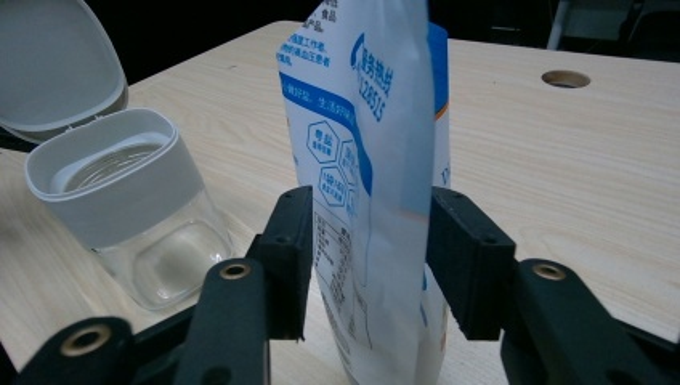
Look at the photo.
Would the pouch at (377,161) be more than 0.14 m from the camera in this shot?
no

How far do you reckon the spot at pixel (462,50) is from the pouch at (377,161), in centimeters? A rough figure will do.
50 cm

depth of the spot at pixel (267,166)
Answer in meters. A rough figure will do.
The spot at pixel (267,166) sits about 0.34 m away.

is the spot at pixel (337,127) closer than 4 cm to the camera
no

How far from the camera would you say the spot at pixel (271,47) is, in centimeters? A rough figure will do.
Approximately 59 cm.

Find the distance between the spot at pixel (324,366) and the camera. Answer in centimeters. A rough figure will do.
Its depth is about 19 cm.

